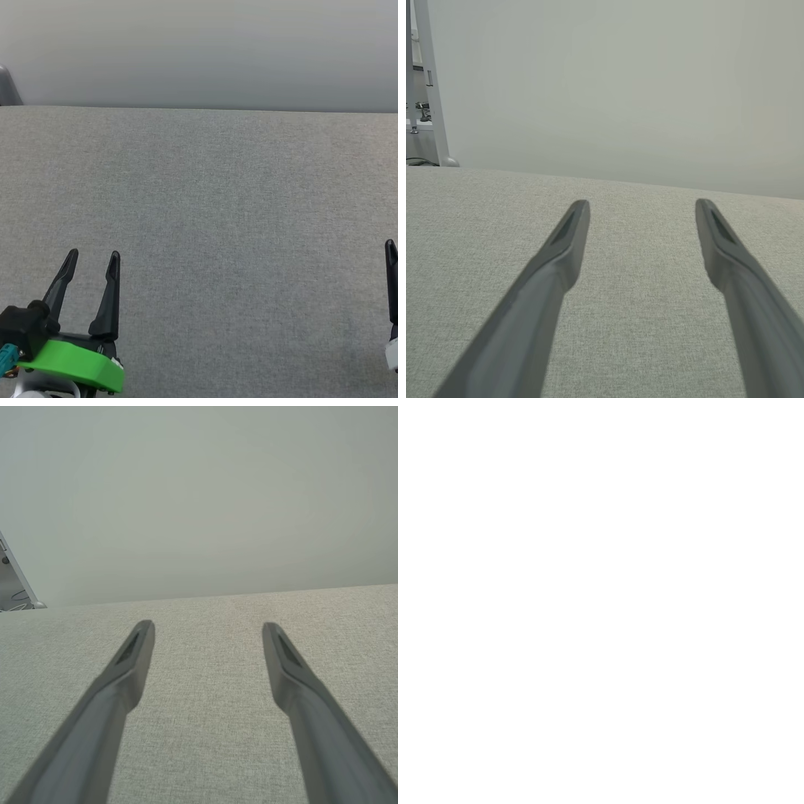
(1) In terms of depth, which comes first from the camera: the spot at [773, 256] or the spot at [506, 56]?
1. the spot at [506, 56]
2. the spot at [773, 256]
Solution: 2
(2) What's the range from the camera to the spot at [501, 148]?
1. 129.4 cm
2. 72.4 cm
Solution: 2
(3) What depth would a depth sensor at the camera report for the spot at [728, 146]?
1. 66.7 cm
2. 46.3 cm
Solution: 1
(4) Seen from the camera, which is farther off, the spot at [800, 80] or the spot at [445, 298]?
1. the spot at [800, 80]
2. the spot at [445, 298]
Solution: 1
(5) Please give distance of the spot at [506, 56] from the spot at [773, 256].
1. 35.7 cm
2. 64.5 cm
Solution: 2
(6) Could you estimate how far the spot at [526, 241] is from the camera?
1. 235.1 cm
2. 120.4 cm
3. 61.6 cm
4. 31.5 cm
Solution: 4
